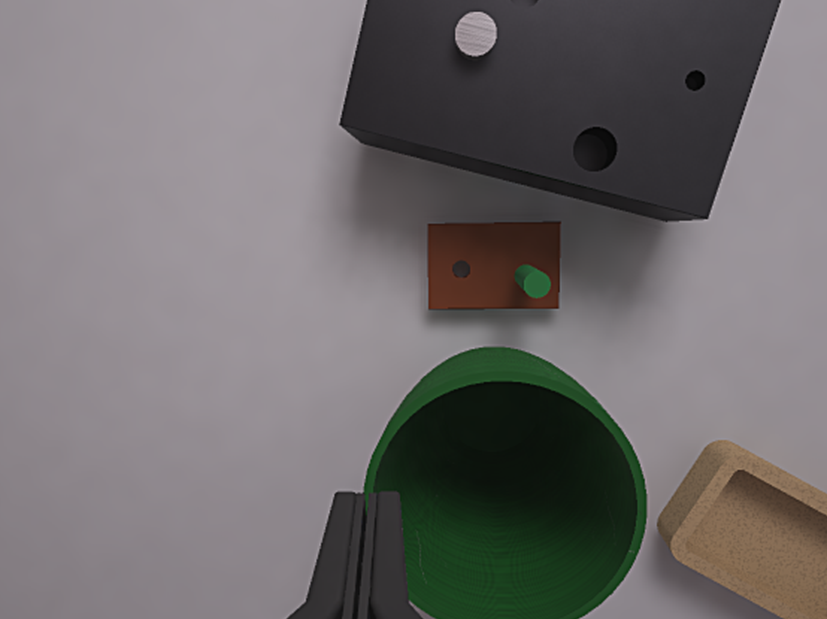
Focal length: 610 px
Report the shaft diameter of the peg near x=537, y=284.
approximately 1.1 centimetres
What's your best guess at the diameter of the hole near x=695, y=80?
approximately 0.8 centimetres
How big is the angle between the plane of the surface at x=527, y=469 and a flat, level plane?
approximately 77 deg
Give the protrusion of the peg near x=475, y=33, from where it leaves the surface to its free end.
approximately 0.6 centimetres
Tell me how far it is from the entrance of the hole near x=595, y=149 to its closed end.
approximately 1.9 centimetres
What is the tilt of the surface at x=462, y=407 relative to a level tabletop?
approximately 0 deg
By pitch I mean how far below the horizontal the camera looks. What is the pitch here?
approximately 81 deg
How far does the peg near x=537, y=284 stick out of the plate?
approximately 5.4 centimetres
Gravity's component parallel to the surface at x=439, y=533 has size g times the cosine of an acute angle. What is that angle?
approximately 5 deg
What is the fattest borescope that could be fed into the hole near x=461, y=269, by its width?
approximately 0.9 centimetres
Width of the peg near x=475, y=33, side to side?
approximately 1.6 centimetres
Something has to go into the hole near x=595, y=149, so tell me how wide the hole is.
approximately 1.7 centimetres
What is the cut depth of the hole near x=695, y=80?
approximately 1.0 centimetres
